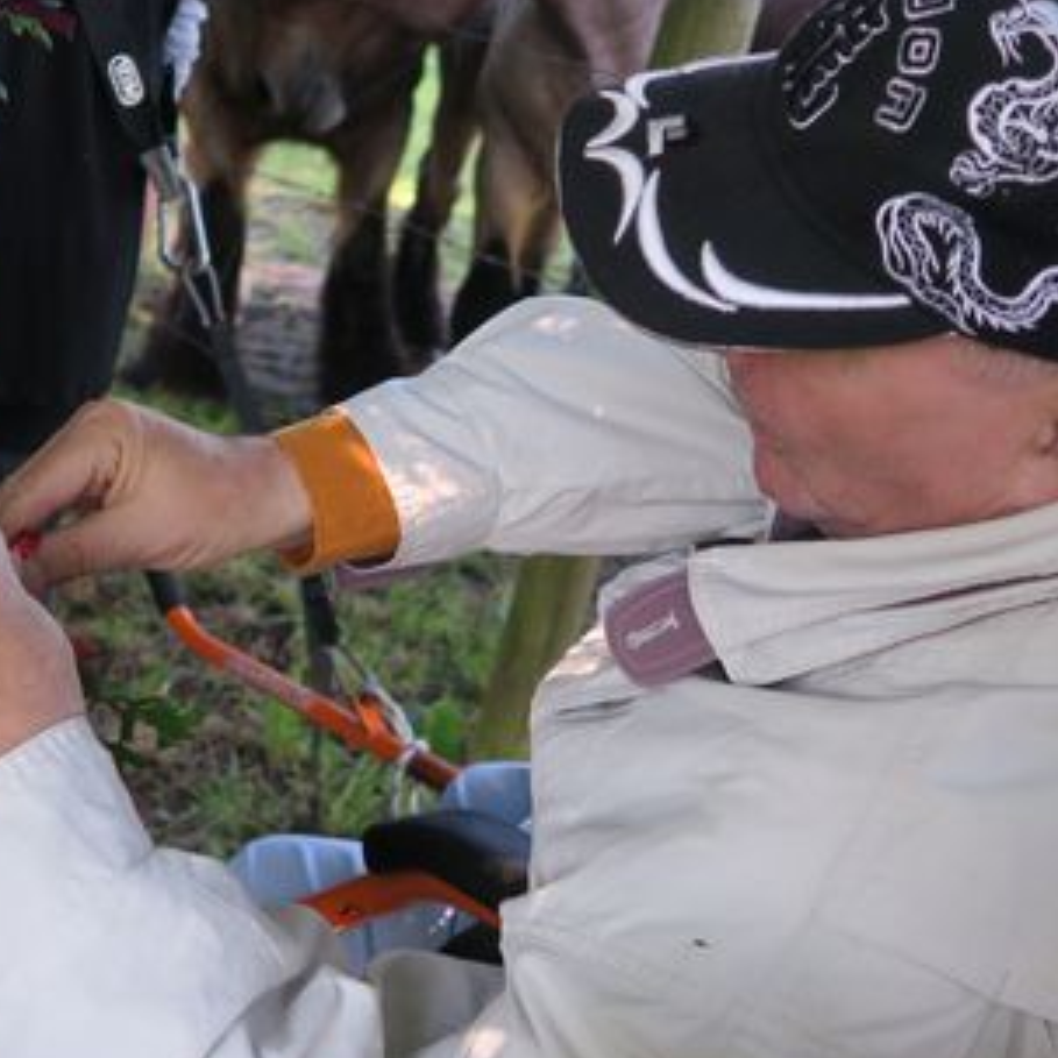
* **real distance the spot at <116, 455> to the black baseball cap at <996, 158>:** 390 mm
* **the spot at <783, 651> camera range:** 1010 mm
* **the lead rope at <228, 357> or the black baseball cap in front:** the black baseball cap
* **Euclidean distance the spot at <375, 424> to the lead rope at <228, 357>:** 560 mm
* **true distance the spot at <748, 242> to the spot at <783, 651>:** 137 mm
